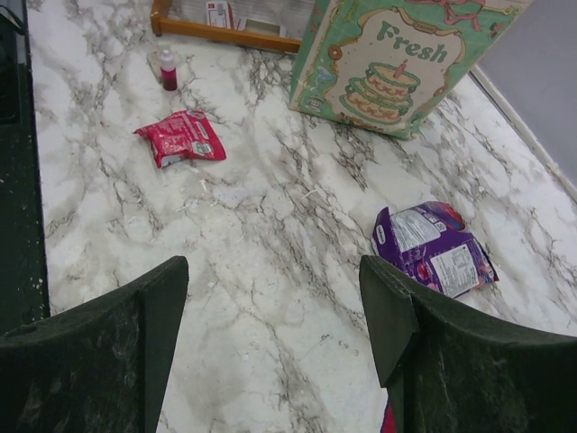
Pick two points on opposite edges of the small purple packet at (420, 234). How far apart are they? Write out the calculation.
True size ≈ 15.5 cm
Endpoints: (383, 210), (491, 281)
Apparent size = sqrt((491 - 383)^2 + (281 - 210)^2) = 129 px
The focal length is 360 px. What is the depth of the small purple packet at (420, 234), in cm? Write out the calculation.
Distance from the camera = focal length * true size / apparent size = 360 * 15.5 / 129 = 43.3 cm
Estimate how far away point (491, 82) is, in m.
0.662
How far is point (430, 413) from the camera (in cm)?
8.0
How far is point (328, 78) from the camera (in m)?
0.461
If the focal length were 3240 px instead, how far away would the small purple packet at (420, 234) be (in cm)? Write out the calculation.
Distance from the camera = focal length * true size / apparent size = 3240 * 15.5 / 129 = 389.3 cm
